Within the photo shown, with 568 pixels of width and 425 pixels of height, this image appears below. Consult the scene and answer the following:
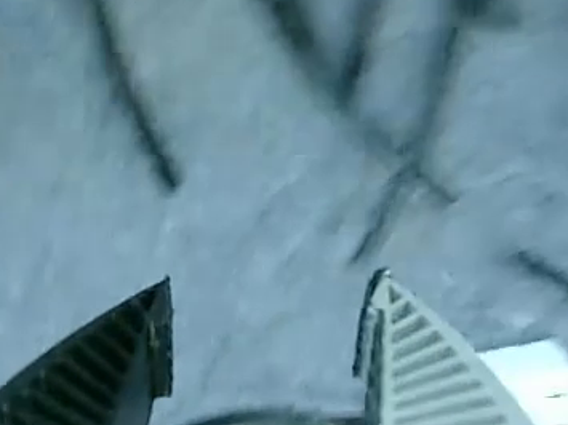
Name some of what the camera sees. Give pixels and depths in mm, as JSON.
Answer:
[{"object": "outlet socket", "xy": [540, 385], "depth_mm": 233}]

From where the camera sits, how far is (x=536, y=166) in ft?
0.750

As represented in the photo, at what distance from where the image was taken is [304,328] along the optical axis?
0.241 meters

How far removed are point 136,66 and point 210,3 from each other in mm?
28

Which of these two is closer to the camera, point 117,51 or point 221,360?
point 117,51

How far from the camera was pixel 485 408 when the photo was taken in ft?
0.317

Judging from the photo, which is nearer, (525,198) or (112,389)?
(112,389)

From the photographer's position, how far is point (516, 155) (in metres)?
0.227

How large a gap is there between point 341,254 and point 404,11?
76 mm

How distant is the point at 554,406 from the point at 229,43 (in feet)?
0.491

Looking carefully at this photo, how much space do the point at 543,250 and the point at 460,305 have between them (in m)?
0.031

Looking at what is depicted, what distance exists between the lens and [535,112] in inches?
8.79

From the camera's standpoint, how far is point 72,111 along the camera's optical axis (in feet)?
0.698

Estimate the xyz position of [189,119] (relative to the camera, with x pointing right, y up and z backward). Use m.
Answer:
(-0.028, 0.028, -0.216)

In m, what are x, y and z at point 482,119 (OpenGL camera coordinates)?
(0.059, 0.028, -0.223)

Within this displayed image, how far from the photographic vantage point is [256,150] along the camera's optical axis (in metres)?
0.220

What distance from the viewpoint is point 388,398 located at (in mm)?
98

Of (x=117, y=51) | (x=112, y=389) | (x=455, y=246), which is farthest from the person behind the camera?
(x=455, y=246)
